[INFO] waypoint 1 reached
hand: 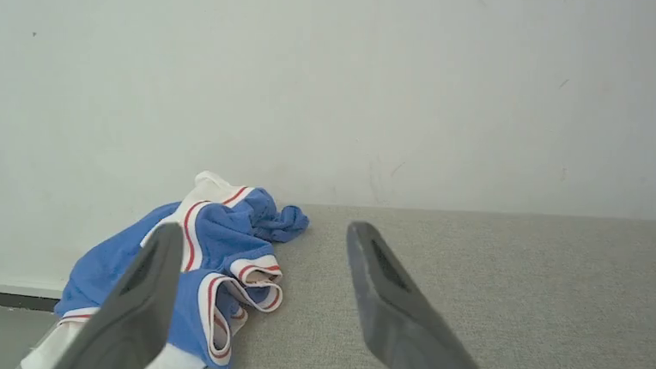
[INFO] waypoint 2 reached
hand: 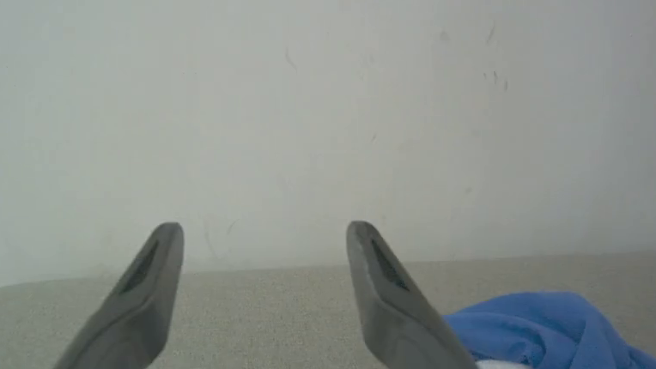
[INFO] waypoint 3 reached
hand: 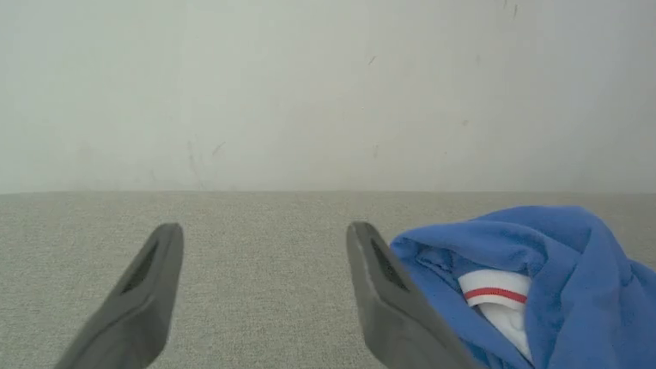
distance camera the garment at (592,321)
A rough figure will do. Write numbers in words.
Two hundred eighteen millimetres.
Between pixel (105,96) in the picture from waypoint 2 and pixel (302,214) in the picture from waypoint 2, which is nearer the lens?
Pixel (105,96) in the picture from waypoint 2.
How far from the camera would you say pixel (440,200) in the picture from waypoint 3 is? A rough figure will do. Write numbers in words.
Four hundred eighty-five millimetres.
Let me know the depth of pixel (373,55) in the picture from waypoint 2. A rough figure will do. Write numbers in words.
Five hundred sixty-three millimetres.
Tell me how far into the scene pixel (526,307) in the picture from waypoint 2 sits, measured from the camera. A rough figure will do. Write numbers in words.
Two hundred ninety-eight millimetres.
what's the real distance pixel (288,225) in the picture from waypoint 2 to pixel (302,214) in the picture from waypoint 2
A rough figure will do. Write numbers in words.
Twenty-eight millimetres.
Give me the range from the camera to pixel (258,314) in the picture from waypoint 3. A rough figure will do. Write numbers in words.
Two hundred eighty-one millimetres.
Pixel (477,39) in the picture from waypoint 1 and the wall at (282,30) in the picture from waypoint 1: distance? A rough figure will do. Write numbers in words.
Two hundred fifty-eight millimetres.
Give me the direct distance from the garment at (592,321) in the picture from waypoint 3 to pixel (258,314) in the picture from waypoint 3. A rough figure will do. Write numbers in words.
One hundred eighty-four millimetres.
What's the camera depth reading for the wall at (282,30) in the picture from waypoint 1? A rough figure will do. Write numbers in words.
Five hundred eighty-seven millimetres.
